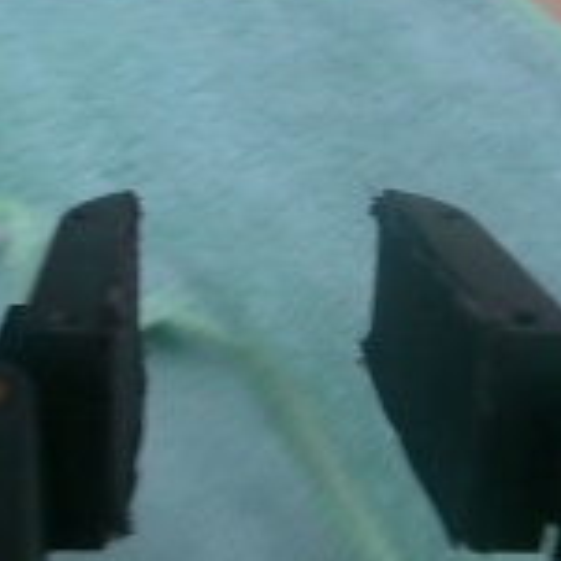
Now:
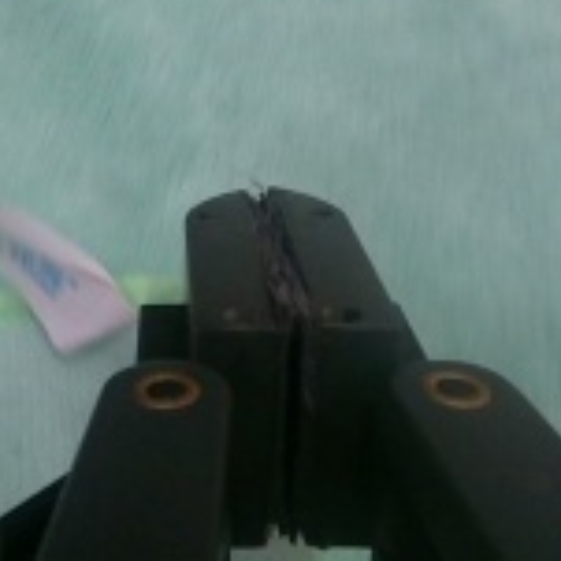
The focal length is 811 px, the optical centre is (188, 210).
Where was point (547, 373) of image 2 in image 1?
hidden
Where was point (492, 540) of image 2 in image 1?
on the gripper
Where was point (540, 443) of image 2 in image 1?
on the gripper
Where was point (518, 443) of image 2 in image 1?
on the gripper
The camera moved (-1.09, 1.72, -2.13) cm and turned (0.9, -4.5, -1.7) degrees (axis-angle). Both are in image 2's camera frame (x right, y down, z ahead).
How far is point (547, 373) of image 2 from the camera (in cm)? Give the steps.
Same point in image 1: hidden, so can't triangulate
Depth by eye ≈ 15.5 cm
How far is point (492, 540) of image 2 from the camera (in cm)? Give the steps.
Same point in image 1: it moves with the camera, so can't triangulate
Depth by eye ≈ 5.4 cm
